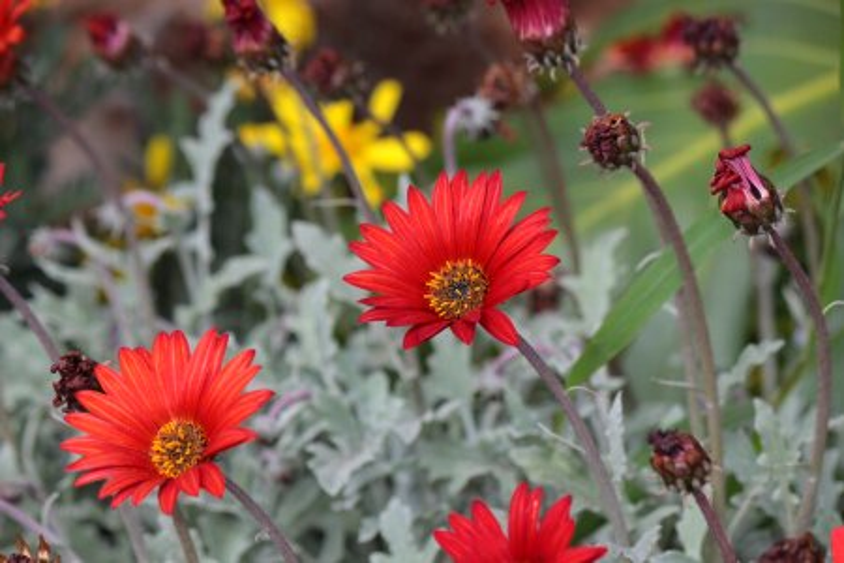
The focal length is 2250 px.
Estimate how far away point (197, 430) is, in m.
0.800
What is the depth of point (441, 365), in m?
1.078
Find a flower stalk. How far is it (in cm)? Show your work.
Location: (822, 381)
Edge pixels: (773, 228), (807, 528)
Apparent span = sqrt((807 - 773)^2 + (528 - 228)^2) = 302 px
Real span: about 10.8 cm
Depth = focal length * real span / apparent span = 2250 * 10.8 / 302 = 80.5 cm
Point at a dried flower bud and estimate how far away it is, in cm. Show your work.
Location: (745, 192)
Edge pixels: (721, 151), (766, 228)
Apparent span = sqrt((766 - 721)^2 + (228 - 151)^2) = 89 px
Real span: about 3.1 cm
Depth = focal length * real span / apparent span = 2250 * 3.1 / 89 = 78.4 cm
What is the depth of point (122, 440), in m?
0.794
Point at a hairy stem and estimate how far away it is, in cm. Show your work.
Location: (694, 321)
Edge pixels: (638, 164), (724, 505)
Apparent span = sqrt((724 - 638)^2 + (505 - 164)^2) = 352 px
Real span: about 13.6 cm
Depth = focal length * real span / apparent span = 2250 * 13.6 / 352 = 86.9 cm
